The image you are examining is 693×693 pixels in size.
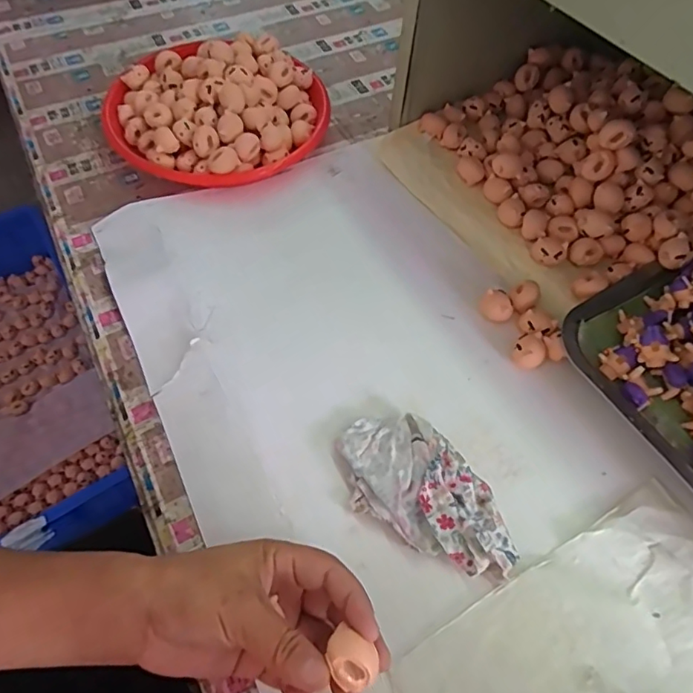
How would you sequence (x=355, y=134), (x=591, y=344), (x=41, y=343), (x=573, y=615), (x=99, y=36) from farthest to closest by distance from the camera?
(x=41, y=343), (x=99, y=36), (x=355, y=134), (x=591, y=344), (x=573, y=615)

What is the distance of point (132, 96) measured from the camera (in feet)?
1.802

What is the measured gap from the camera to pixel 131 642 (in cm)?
29.9

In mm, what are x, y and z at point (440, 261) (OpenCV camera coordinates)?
(90, -82, 496)

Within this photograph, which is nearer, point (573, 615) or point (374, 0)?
point (573, 615)

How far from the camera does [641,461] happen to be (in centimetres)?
41.6

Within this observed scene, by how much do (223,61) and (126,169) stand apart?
0.153m

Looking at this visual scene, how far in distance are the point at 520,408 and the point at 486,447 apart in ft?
0.164

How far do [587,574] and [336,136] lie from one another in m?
0.474

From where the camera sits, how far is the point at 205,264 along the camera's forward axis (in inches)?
17.95

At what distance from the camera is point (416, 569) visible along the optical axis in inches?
14.49

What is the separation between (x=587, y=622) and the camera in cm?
35.3

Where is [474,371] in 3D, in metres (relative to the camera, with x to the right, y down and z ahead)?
(0.108, 0.020, 0.448)

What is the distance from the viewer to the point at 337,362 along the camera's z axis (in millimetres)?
432

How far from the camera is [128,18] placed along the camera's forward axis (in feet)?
2.228

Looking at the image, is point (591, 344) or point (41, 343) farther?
point (41, 343)

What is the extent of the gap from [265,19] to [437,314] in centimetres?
51.9

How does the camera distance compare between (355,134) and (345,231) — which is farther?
(355,134)

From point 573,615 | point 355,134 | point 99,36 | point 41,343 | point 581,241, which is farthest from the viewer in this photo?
point 41,343

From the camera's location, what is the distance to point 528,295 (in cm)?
46.1

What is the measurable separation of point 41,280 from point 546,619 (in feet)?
3.791

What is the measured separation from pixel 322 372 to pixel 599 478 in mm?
224

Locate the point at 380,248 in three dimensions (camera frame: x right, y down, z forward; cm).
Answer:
(3.2, -9.4, 49.3)
